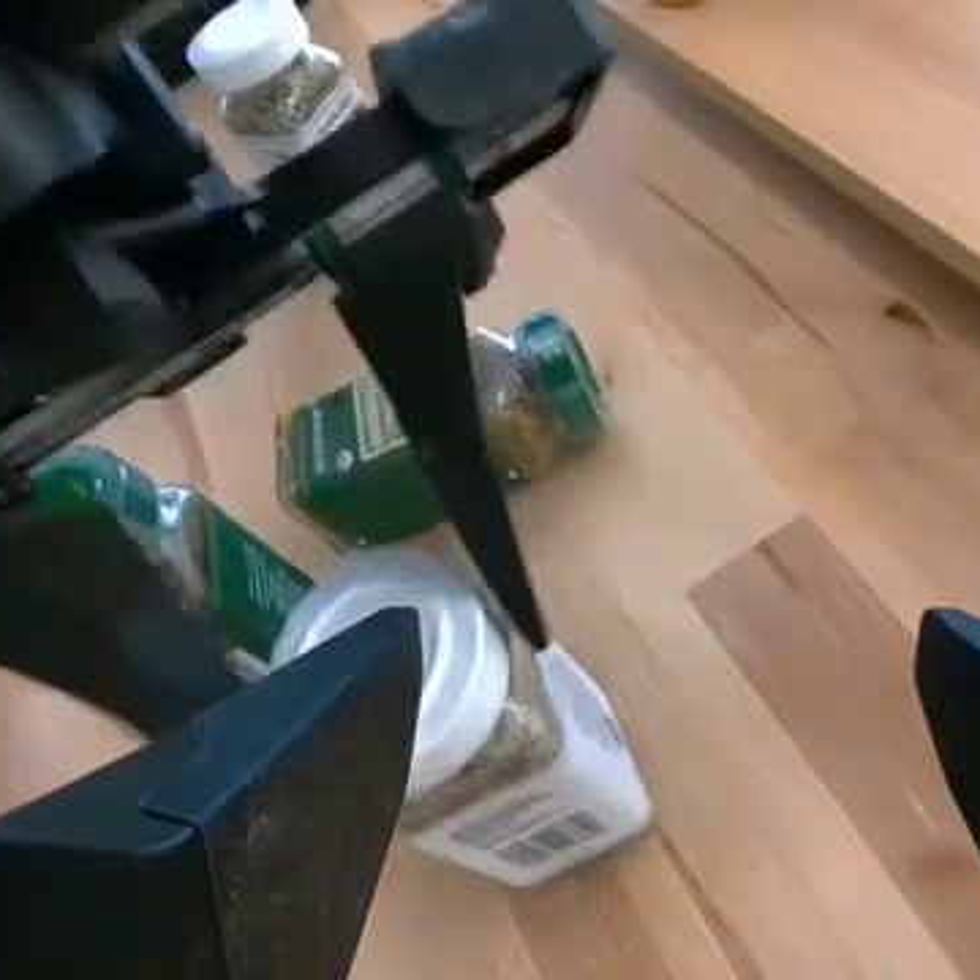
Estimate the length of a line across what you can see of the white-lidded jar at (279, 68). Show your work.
Physical span ~ 4.4 cm
Opposite edges: (222, 108), (317, 44)
Span in pixels = sqrt((317 - 222)**2 + (108 - 44)**2) = 115 px
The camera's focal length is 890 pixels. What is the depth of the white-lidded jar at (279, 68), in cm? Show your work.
Distance from the camera = focal length * physical span / span in pixels = 890 * 4.4 / 115 = 34.1 cm
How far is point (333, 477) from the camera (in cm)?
28.2
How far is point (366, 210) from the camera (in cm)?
13.9
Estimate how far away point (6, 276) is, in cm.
12.3
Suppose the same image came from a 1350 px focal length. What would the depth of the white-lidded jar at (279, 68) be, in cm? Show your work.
Distance from the camera = focal length * physical span / span in pixels = 1350 * 4.4 / 115 = 51.7 cm
